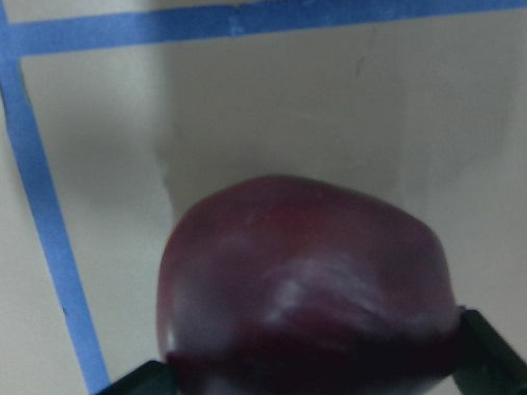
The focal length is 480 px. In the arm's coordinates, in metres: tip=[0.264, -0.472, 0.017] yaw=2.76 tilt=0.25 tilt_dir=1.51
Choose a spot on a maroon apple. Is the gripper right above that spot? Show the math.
Maroon apple: at (302, 286)
Going straight down, the gripper lands at: (287, 274)
Offset right in the picture ≈ -0.002 m
Offset up in the picture ≈ 0.030 m, ignoring height (the point only appears below the landing spot because of the viewpoint)
Picture right, in the arm's axes = (cos(yaw), sin(yaw)) = (cos(2.76), sin(2.76)) = (-0.928, 0.372)
Picture up, in the arm's axes = (-sin(yaw), cos(yaw)) = (-0.372, -0.928)
Move = offset right × picture right + offset up × picture up = -0.002 × (-0.928, 0.372) + 0.030 × (-0.372, -0.928) = (-0.009, -0.029) m
Target = tip + move = (0.264, -0.472) + (-0.009, -0.029) = (0.255, -0.501) m
Distance to move = √((-0.009)² + (-0.029)²) = 0.030 m
Lined up (within 0.02 m)? 0.030 ≥ 0.02, so no
